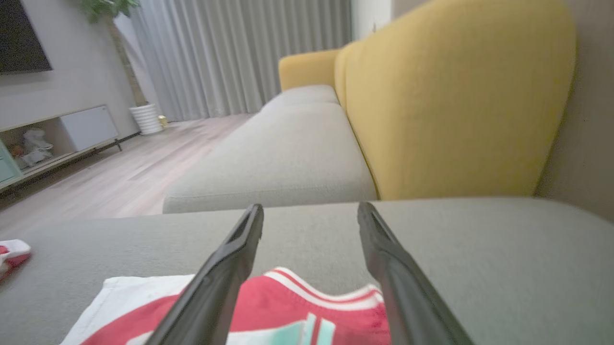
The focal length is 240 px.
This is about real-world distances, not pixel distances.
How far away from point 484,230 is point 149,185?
181.8cm

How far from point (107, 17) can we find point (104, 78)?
0.697 meters

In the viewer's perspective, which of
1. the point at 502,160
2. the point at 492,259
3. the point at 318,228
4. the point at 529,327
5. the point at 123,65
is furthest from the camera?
the point at 123,65

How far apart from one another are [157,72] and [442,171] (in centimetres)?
436.0

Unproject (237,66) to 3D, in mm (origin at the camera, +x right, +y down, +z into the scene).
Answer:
(-1021, -1833, 3428)

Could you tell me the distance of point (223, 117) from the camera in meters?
3.663

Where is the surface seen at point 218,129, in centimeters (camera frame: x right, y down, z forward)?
(-110.4, -77.1, 290.7)

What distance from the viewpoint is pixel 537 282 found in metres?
0.224

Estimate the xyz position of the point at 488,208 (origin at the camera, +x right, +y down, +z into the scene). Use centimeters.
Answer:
(27.7, 2.6, 35.6)

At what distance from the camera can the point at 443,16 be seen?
0.364 metres

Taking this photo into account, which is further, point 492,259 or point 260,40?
point 260,40

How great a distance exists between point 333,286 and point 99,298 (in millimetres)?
268

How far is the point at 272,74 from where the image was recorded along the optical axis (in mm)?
3449

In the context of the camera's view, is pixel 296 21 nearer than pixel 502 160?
No

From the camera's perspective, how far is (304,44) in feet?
10.652

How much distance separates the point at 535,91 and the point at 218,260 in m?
0.544

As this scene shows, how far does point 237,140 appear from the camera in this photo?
0.877 m

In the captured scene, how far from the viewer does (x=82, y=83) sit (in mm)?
2461

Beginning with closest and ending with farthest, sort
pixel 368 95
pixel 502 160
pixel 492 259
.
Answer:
pixel 492 259
pixel 502 160
pixel 368 95

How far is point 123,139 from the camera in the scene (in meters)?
2.971

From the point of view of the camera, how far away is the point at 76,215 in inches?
51.88

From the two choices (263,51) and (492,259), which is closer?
(492,259)

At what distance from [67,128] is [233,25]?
236.7 centimetres
